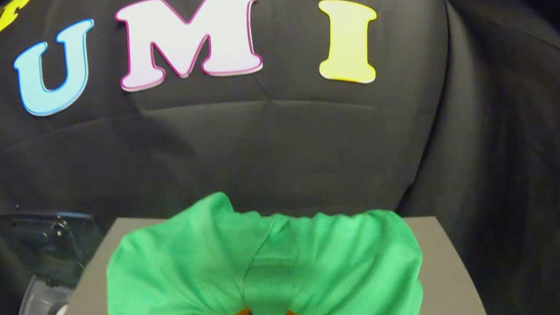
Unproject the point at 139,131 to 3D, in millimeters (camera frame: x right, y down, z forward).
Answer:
(-375, -99, 607)

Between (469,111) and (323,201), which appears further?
(323,201)

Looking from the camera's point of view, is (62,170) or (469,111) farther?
(62,170)

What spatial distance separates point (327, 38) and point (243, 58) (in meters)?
0.214

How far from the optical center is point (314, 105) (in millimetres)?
644

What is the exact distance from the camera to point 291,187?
0.740m

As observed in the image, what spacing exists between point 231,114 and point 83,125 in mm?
443

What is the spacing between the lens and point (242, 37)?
21.42 inches

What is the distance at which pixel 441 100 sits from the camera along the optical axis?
0.603m

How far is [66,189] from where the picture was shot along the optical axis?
24.44 inches

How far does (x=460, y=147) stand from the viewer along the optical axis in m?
0.572

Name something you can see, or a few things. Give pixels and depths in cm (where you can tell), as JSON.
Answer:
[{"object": "washer", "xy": [42, 284]}, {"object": "green shirt", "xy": [203, 268]}, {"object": "table", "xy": [459, 291], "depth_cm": 17.3}]

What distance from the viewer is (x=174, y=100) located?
59.0 centimetres

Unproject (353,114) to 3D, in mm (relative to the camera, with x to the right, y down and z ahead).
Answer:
(198, -142, 658)

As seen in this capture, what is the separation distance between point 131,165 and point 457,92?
951 millimetres

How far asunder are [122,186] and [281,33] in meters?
0.664

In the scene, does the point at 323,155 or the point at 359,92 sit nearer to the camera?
the point at 359,92

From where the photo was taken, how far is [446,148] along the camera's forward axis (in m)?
0.614
